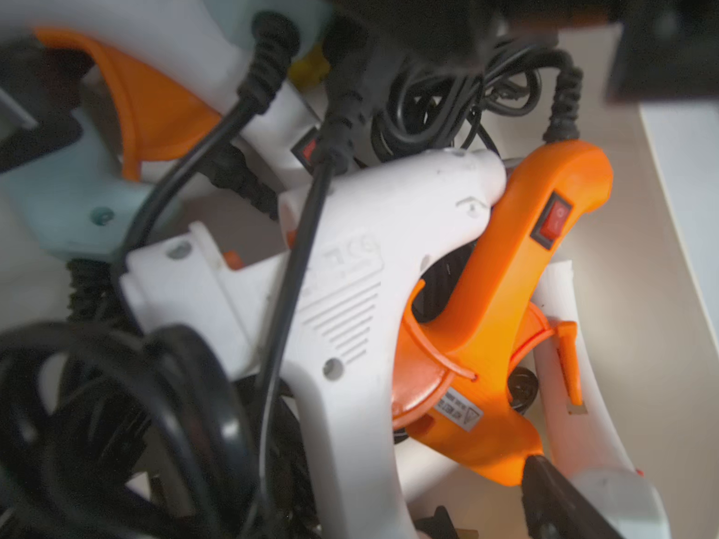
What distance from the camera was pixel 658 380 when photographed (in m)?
0.134

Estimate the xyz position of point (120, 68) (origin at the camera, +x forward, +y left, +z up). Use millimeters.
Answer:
(85, 59, 46)

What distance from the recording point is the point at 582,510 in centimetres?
6.6

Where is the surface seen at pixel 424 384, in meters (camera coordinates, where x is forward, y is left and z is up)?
(0.095, -0.021, -0.034)

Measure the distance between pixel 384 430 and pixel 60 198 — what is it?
0.097 m

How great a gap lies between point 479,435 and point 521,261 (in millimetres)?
60

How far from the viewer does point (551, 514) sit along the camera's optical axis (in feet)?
0.240

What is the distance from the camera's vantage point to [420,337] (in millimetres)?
94

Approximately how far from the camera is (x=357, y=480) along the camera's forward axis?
2.87 inches

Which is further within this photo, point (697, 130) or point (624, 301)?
point (697, 130)

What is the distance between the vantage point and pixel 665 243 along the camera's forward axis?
11.6 cm

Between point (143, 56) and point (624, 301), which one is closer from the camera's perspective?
point (143, 56)

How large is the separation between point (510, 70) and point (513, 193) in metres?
0.050

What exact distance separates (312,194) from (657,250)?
0.466 ft

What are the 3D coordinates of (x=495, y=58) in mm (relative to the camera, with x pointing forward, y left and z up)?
(110, -49, 70)

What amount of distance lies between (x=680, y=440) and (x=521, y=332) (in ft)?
0.334

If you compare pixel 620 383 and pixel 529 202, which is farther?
pixel 620 383

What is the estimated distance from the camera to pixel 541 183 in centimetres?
9.0

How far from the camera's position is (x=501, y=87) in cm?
11.8

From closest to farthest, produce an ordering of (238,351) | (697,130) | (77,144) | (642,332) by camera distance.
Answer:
(238,351), (77,144), (642,332), (697,130)

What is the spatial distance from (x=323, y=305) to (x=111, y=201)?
0.211ft

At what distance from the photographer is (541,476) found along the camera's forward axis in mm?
79

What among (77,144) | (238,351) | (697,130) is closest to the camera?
(238,351)
